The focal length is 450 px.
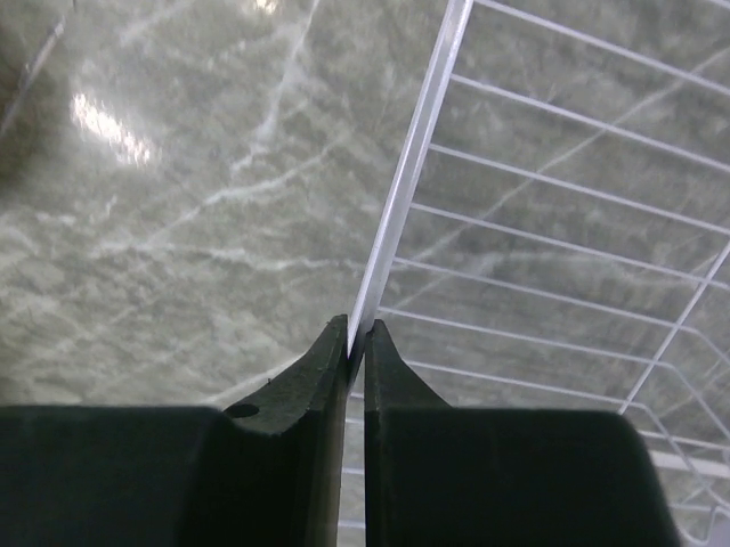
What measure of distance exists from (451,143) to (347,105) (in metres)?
0.06

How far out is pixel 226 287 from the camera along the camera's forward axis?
9.80 inches

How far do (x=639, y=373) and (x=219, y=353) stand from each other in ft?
0.93

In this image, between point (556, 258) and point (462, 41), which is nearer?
point (462, 41)

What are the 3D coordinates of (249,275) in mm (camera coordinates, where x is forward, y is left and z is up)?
(247, 69, -2)

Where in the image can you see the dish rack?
(413,188)

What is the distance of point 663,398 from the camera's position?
0.33 m

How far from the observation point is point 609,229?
26.1 cm

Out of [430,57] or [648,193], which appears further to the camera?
[648,193]

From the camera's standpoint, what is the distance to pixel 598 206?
25.4 cm

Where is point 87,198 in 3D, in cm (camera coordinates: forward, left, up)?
(22.0, 14.2, 3.6)

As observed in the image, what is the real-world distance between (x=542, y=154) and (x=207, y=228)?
181 millimetres

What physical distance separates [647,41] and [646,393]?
235 mm

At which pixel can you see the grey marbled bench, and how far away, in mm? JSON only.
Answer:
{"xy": [171, 205], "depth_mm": 226}

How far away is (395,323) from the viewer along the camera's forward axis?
0.890 ft

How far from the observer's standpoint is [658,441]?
0.35 meters

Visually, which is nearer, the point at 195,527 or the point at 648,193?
the point at 195,527

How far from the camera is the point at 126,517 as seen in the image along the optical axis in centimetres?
3.0

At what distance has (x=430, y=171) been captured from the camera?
23.4 centimetres
